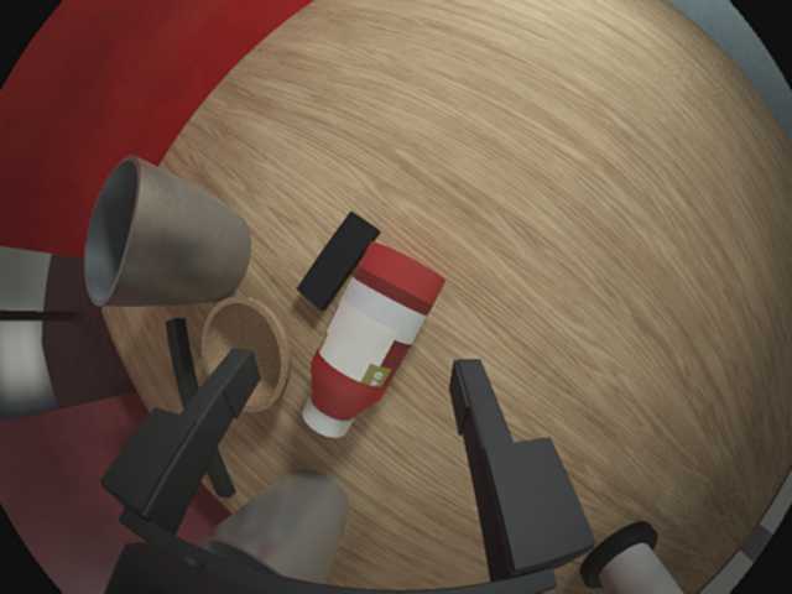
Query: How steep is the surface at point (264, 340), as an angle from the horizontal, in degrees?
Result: 0°.
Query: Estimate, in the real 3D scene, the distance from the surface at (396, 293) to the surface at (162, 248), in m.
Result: 0.129 m.
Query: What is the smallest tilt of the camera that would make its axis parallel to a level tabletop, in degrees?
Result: 81°.
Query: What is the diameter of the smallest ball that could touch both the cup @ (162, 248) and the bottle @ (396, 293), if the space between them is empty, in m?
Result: 0.090 m.
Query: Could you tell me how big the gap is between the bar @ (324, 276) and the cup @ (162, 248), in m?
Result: 0.053 m.
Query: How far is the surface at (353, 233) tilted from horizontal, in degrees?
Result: 0°.
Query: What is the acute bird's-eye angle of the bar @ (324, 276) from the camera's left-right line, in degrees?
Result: 53°.
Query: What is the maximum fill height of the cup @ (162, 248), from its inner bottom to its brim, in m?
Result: 0.103 m.
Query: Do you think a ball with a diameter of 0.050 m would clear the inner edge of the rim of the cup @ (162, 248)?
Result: Yes.
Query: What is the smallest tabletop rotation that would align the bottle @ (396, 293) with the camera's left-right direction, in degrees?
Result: 62°.
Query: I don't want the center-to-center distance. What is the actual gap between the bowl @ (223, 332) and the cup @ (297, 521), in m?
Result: 0.056 m.
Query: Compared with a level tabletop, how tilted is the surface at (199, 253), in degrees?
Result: 88°.
